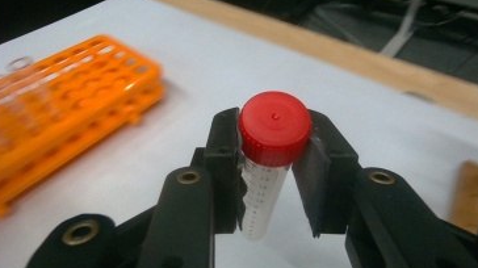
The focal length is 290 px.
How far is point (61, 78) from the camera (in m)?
0.300
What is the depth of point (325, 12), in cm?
180.2
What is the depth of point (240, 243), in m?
0.223
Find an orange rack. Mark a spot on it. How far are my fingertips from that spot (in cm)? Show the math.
Where the fingertips would meet: pixel (262, 134), depth ≈ 11.2 cm
Orange rack: pixel (47, 109), depth ≈ 25.0 cm
Ahead = object depth - fingertip depth = 25.0 - 11.2 = 13.8 cm
Right of the fingertips ≈ -17.8 cm
Down from the fingertips ≈ -1.4 cm
Straight-line distance = √(ahead² + right² + down²) = √(13.8² + (-17.8)² + (-1.4)²) = 22.6 cm
